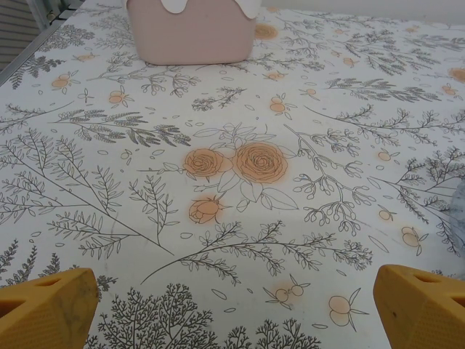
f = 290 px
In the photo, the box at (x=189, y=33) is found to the left of the gripper.
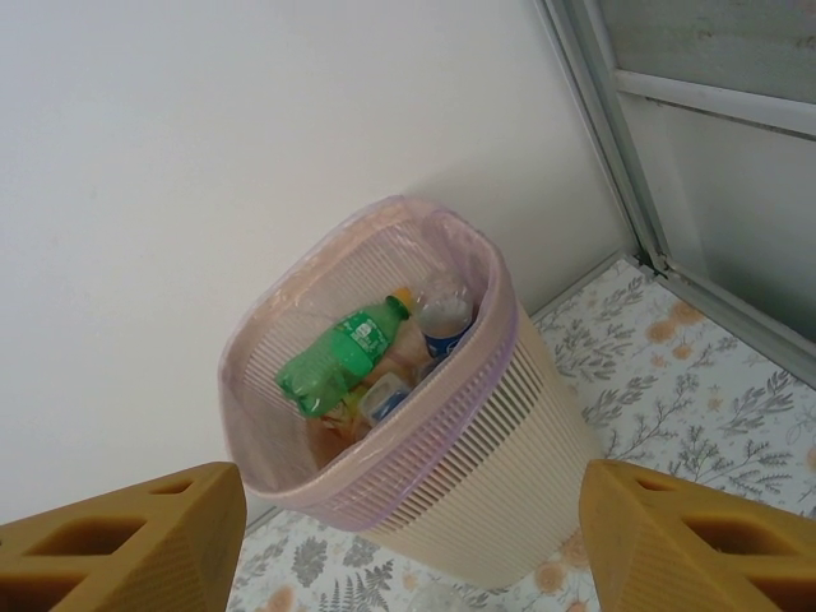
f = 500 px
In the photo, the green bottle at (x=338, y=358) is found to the left of the gripper.
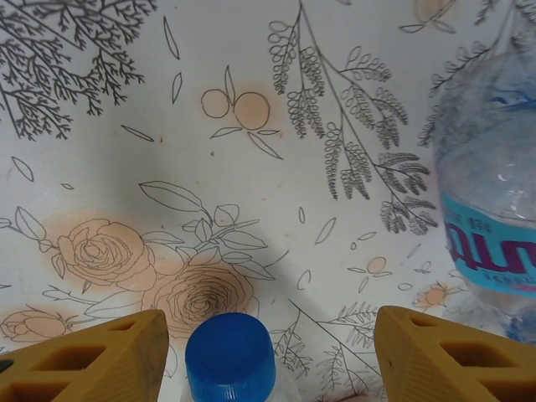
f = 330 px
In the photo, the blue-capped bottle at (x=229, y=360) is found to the left of the gripper.
